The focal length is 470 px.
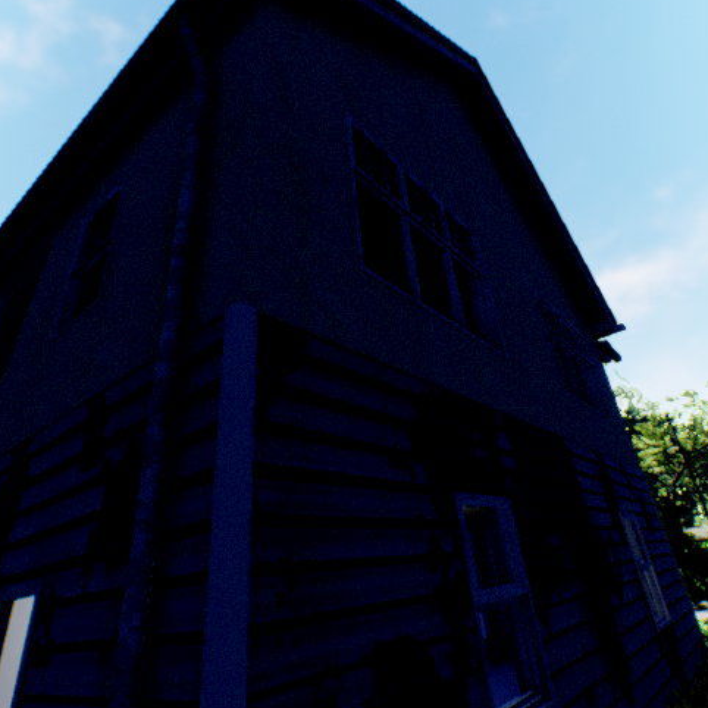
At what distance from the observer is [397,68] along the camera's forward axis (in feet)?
22.4

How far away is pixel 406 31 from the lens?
19.7ft

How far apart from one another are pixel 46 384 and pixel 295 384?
3.13 metres

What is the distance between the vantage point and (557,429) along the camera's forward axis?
6458 mm

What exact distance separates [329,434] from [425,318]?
6.49ft

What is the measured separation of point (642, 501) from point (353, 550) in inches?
329

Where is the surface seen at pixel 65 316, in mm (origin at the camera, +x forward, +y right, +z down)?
(5138, -2999, -422)

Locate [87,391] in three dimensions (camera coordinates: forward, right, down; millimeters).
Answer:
(3960, -2114, 275)

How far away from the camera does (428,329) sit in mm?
4515

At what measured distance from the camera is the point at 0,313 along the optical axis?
7.15m

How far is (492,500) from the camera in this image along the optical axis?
427 cm

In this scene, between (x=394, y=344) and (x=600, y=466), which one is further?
(x=600, y=466)

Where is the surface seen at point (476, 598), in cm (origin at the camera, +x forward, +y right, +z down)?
(356, 92, 179)

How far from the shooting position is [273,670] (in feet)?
7.26

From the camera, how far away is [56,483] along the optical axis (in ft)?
12.5

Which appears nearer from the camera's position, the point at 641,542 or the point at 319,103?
the point at 319,103

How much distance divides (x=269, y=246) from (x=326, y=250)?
0.62 m

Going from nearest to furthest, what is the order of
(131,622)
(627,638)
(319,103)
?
1. (131,622)
2. (319,103)
3. (627,638)

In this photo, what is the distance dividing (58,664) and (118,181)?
4.45 m

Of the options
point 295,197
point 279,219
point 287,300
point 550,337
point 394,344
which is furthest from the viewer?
point 550,337

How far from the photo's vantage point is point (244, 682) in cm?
208

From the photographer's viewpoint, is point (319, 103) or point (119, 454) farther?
point (319, 103)

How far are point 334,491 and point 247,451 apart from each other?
651 millimetres
